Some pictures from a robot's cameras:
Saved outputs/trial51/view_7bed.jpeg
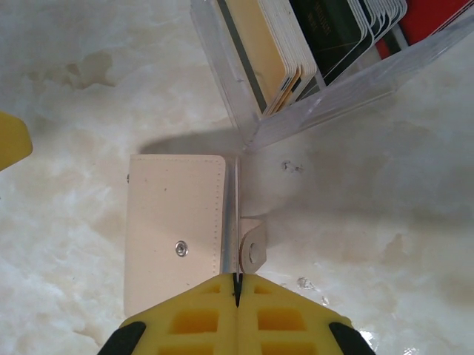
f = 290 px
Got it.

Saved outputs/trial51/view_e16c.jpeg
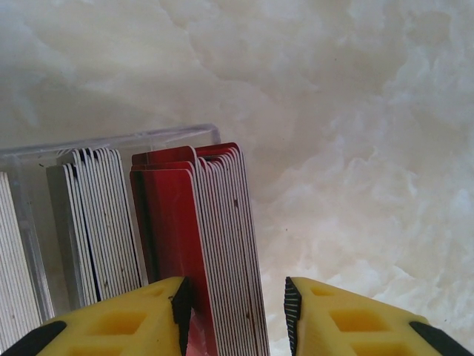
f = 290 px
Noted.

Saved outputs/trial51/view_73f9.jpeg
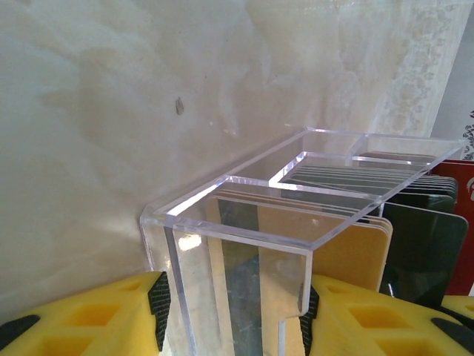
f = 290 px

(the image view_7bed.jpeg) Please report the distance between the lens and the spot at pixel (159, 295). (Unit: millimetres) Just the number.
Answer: 165
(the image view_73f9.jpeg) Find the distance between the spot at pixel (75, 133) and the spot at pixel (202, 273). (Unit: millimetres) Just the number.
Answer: 53
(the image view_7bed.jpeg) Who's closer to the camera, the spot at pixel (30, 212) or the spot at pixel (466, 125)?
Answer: spot at pixel (466, 125)
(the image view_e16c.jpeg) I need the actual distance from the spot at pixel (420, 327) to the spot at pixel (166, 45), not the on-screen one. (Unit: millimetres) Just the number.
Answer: 155
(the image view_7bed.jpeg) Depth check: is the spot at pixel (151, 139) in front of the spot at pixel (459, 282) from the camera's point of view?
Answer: no
